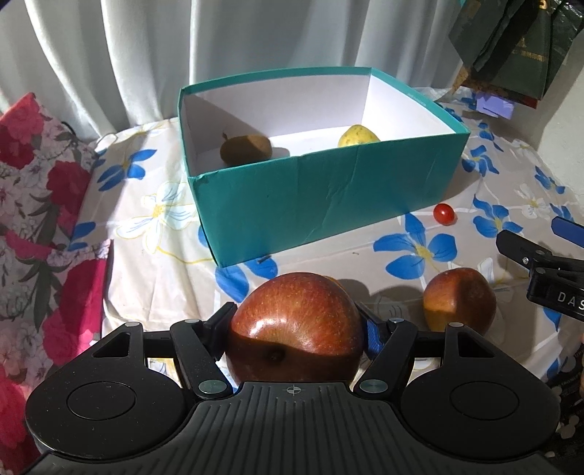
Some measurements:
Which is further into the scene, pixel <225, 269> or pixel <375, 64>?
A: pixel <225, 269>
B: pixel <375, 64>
B
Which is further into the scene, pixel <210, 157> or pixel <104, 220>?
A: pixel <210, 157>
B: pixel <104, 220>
A
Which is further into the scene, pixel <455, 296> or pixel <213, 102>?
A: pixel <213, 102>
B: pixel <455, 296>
A
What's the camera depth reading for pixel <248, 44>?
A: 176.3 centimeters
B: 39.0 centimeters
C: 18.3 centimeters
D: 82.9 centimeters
B
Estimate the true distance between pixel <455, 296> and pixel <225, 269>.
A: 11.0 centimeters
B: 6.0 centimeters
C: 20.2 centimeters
C
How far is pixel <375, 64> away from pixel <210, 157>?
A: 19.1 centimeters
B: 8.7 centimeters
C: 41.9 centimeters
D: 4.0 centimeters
C
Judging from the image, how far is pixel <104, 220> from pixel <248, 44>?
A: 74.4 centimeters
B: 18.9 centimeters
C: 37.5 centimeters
C
